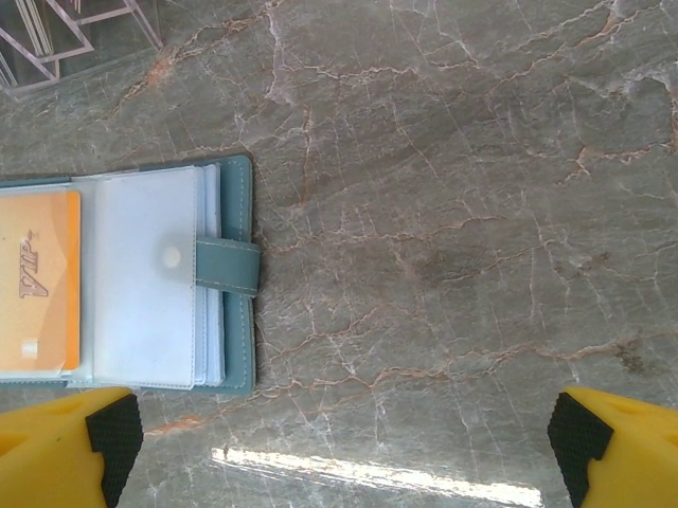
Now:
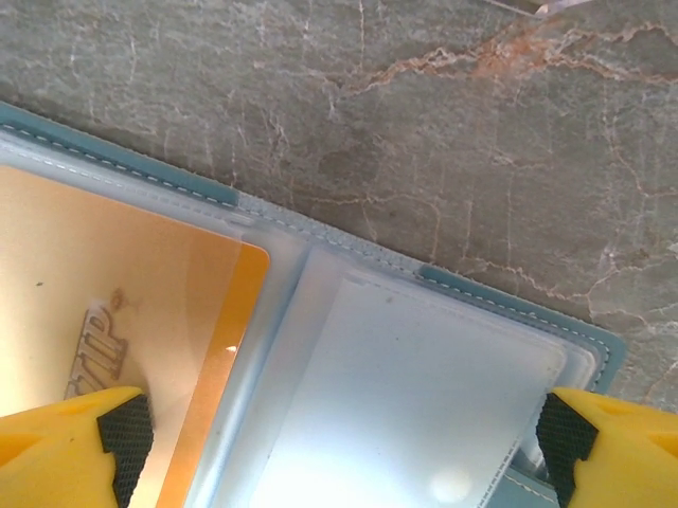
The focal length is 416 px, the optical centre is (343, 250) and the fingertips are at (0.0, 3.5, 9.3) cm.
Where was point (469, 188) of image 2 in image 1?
[165, 126]
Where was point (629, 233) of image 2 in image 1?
[242, 102]
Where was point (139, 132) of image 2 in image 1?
[52, 173]
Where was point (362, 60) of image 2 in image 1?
[110, 106]
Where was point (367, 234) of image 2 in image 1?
[135, 166]
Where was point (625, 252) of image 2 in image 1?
[245, 111]
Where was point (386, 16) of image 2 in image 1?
[112, 88]
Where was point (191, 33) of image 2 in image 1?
[59, 131]
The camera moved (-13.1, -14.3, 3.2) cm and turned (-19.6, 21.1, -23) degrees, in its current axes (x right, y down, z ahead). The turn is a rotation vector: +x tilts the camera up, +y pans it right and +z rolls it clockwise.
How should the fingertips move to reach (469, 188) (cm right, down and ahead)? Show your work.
Same point in image 1: (165, 126)
Lens distortion: small
With the camera's turn undone = (165, 126) rotated by (19.6, -21.1, 23) degrees = (3, -268)
Disparity in x = 3 - 469 = -466 px
Pixels from centre = 3 - 343 = -340 px
Depth = (focal length * move right - pixels from centre * move ahead) / disparity = (416 * (-13.1) - (-340) * 3.2) / (-466) = (-5449.6 - (-1088)) / (-466) = -4361.6 / (-466) = 9.4 cm
Right of the camera = (x - centre x) * depth / focal length = (469 - 343) * 9.4 / 416 = 2.8 cm
Down from the camera = (y - centre y) * depth / focal length = (188 - 250) * 9.4 / 416 = -1.4 cm
From the fingertips = (right, down, depth) - fingertips = (2.8, -1.4, 9.4) - (0.0, 3.5, 9.3) = (2.8, -4.9, 0.1) cm
Between the fingers? no
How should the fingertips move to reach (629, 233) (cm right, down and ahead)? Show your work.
Same point in image 1: (242, 102)
Lens distortion: small
With the camera's turn undone = (242, 102) rotated by (19.6, -21.1, 23) degrees = (144, -217)
Disparity in x = 144 - 629 = -485 px
Pixels from centre = 144 - 343 = -199 px
Depth = (focal length * move right - pixels from centre * move ahead) / disparity = (416 * (-13.1) - (-199) * 3.2) / (-485) = (-5449.6 - (-636.8)) / (-485) = -4812.8 / (-485) = 9.9 cm
Right of the camera = (x - centre x) * depth / focal length = (629 - 343) * 9.9 / 416 = 6.8 cm
Down from the camera = (y - centre y) * depth / focal length = (233 - 250) * 9.9 / 416 = -0.4 cm
From the fingertips = (right, down, depth) - fingertips = (6.8, -0.4, 9.9) - (0.0, 3.5, 9.3) = (6.8, -3.9, 0.6) cm
Between the fingers? no
